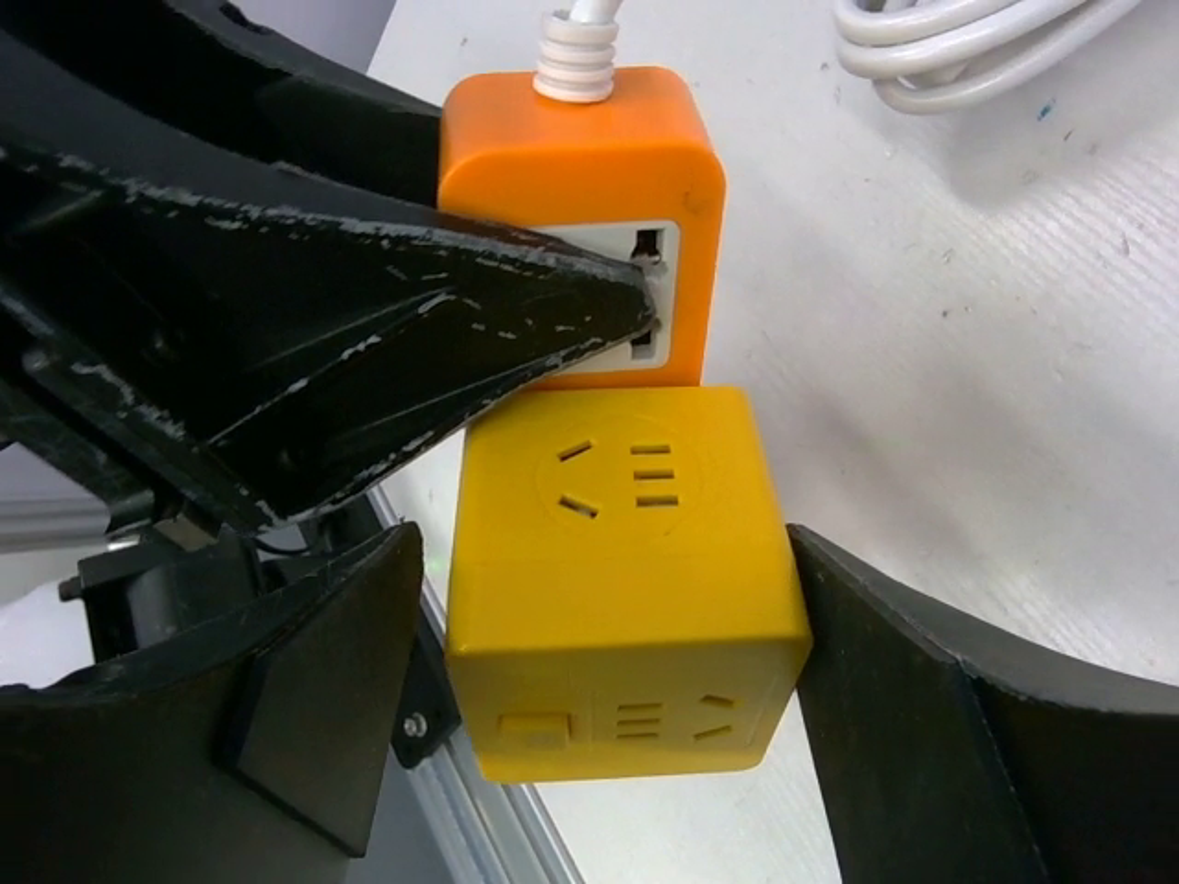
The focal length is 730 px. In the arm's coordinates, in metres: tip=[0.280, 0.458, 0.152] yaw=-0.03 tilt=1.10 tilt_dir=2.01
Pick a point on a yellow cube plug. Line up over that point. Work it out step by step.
Yellow cube plug: pixel (627, 573)
Where the gripper would land: (597, 540)
Gap right in the picture ≈ 0.024 m
Gap up in the picture ≈ -0.003 m
Picture right, in the arm's axes = (cos(yaw), sin(yaw)) = (cos(-0.03), sin(-0.03)) = (1.000, -0.030)
Picture up, in the arm's axes = (-sin(yaw), cos(yaw)) = (0.030, 1.000)
Move = gap right × picture right + gap up × picture up = 0.024 × (1.000, -0.030) + (-0.003) × (0.030, 1.000) = (0.024, -0.004) m
Goal = tip + move = (0.280, 0.458) + (0.024, -0.004) = (0.304, 0.454) m
Length of the move = √(0.024² + (-0.004)²) = 0.024 m
Already lined up (within 0.02 m)? 0.024 ≥ 0.02, so no
